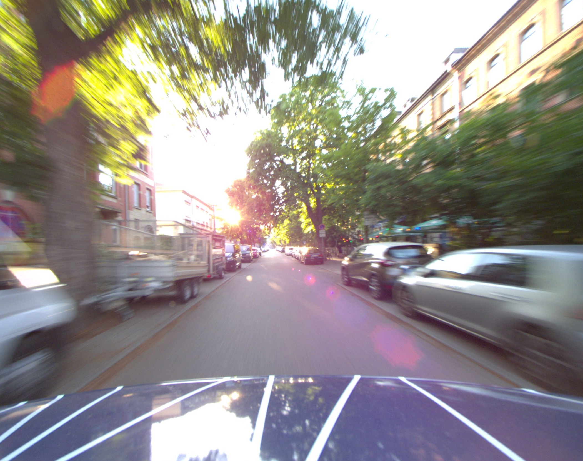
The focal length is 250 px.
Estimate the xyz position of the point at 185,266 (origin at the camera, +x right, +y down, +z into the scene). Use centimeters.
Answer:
(-301, 102, 684)

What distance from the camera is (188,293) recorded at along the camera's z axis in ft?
22.9

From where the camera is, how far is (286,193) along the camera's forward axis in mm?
25285

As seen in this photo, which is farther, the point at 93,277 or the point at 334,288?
the point at 334,288

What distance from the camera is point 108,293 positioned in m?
5.44

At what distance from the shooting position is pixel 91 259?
15.0 feet

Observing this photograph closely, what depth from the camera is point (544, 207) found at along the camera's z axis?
736 centimetres

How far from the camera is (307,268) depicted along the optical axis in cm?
1968

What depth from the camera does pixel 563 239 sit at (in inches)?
372

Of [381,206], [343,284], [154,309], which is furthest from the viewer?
[381,206]

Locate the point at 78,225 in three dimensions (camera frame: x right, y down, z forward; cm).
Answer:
(-393, -10, 435)

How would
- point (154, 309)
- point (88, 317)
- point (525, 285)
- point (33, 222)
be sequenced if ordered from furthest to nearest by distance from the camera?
point (154, 309) → point (88, 317) → point (33, 222) → point (525, 285)

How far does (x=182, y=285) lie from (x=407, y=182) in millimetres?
9774

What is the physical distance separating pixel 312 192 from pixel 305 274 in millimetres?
12864

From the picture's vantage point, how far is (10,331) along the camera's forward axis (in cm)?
207

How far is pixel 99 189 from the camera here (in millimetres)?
5387

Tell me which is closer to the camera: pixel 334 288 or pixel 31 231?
pixel 31 231

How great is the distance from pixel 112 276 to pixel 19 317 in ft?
12.1

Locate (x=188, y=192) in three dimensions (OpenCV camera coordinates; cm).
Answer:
(-1481, -532, 3521)

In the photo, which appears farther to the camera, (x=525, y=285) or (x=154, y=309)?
(x=154, y=309)

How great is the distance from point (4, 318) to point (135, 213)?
2231 centimetres

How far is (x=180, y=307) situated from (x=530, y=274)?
6870 mm

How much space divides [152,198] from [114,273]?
21.9 m
